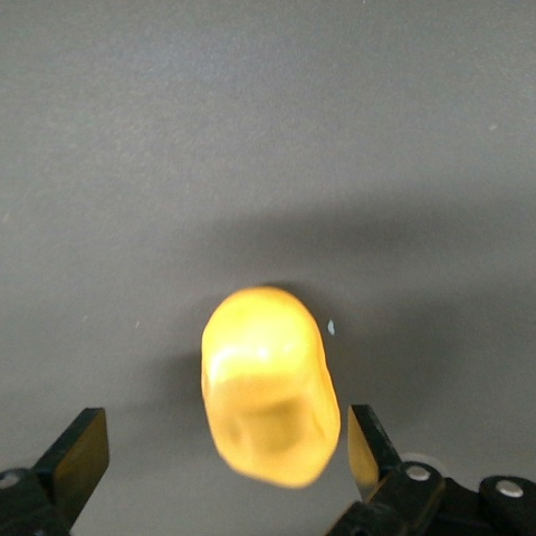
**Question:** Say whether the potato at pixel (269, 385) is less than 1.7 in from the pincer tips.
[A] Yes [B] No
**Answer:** A

